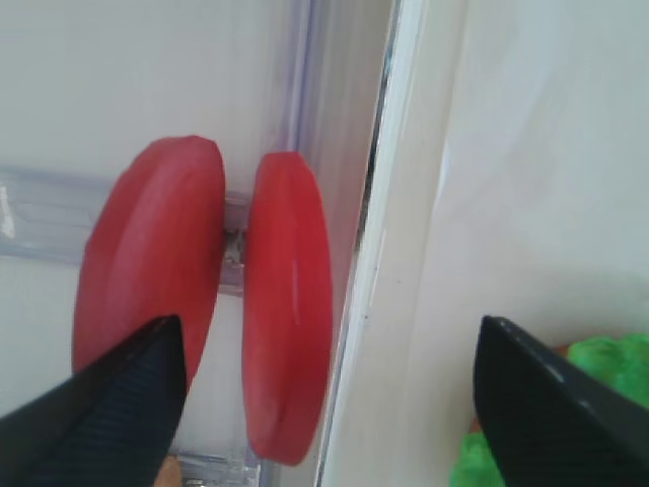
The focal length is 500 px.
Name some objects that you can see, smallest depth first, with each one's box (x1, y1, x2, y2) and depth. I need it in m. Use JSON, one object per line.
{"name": "red plastic banana", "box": [242, 153, 333, 465], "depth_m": 0.102}
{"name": "red plastic banana", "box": [73, 137, 225, 387], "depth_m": 0.105}
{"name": "green toy", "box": [450, 335, 649, 487], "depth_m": 0.169}
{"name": "clear plastic bin", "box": [0, 0, 392, 486], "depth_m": 0.170}

